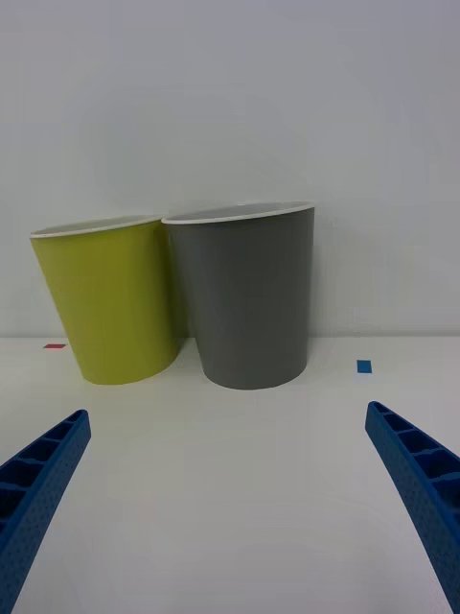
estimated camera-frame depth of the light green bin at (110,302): 0.50 m
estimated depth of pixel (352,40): 0.48 m
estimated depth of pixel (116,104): 0.57 m
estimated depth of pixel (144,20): 0.52 m
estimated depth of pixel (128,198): 0.63 m
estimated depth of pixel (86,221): 0.66 m
